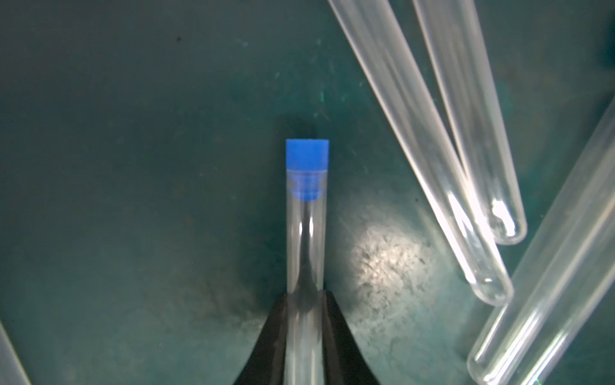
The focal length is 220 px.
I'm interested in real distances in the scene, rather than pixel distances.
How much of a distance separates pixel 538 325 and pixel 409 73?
0.376ft

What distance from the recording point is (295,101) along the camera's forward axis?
0.079 m

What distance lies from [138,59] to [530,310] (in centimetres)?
18.1

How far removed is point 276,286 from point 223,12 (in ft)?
0.326

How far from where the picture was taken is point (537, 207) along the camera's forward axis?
8.6 centimetres

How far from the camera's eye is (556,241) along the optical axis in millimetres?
87

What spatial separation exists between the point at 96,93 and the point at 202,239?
0.063 m

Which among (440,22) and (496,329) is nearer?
(440,22)

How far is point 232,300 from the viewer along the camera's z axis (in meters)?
0.093

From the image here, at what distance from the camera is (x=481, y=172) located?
83mm

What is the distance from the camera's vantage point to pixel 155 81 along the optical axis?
3.07 inches

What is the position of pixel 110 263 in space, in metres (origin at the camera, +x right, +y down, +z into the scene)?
(-0.081, 0.029, 0.089)

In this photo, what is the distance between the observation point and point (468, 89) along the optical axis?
0.078 meters

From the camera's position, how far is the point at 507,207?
0.086 meters

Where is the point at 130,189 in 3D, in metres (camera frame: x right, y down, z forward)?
(-0.069, 0.001, 0.084)

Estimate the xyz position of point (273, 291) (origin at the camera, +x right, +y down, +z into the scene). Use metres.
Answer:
(-0.014, 0.041, 0.092)

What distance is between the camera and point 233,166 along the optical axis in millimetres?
83

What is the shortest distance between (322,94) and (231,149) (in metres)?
0.039

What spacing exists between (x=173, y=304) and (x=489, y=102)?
147 mm
